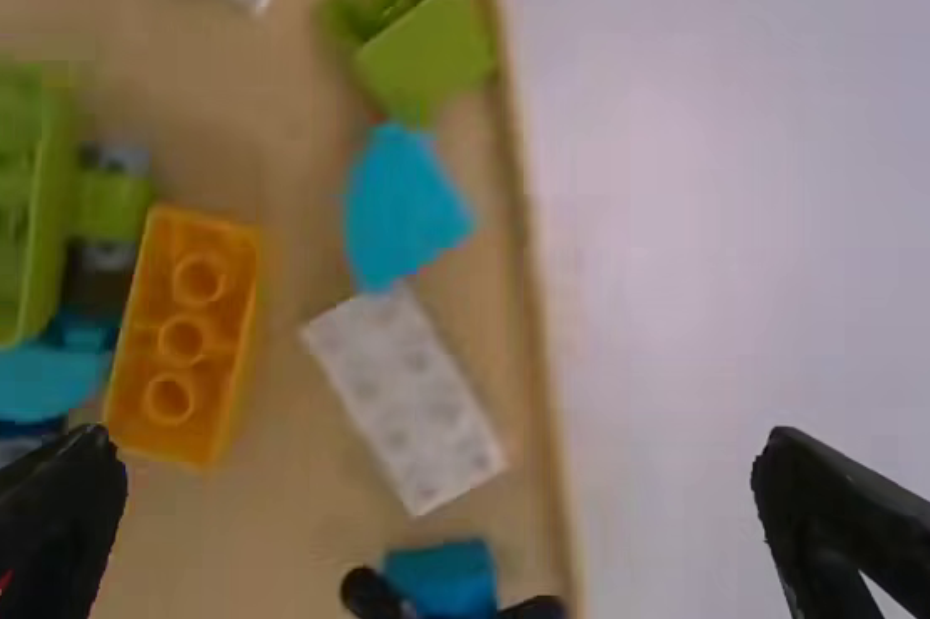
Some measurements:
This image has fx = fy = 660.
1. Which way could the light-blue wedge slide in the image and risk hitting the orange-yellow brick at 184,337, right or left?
left
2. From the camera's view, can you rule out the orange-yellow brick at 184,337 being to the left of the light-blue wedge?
no
